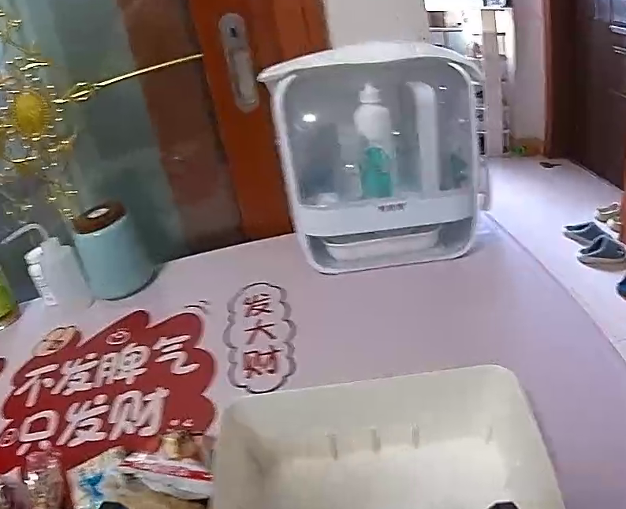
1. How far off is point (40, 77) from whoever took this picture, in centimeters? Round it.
~65cm
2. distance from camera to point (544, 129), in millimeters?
~2935mm
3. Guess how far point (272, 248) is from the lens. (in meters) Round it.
~0.77m
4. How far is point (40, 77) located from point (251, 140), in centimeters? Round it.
~36cm
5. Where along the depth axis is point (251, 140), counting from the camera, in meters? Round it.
~0.75m
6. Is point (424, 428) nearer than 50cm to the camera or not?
yes
